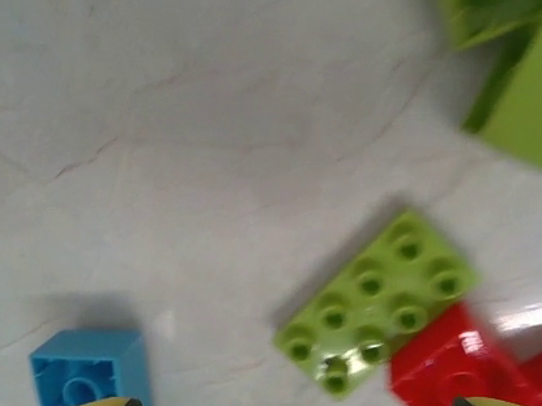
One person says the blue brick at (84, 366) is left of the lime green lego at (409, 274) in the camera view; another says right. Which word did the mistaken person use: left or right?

right

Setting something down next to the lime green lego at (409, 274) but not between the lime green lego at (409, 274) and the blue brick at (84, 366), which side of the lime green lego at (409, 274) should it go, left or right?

right

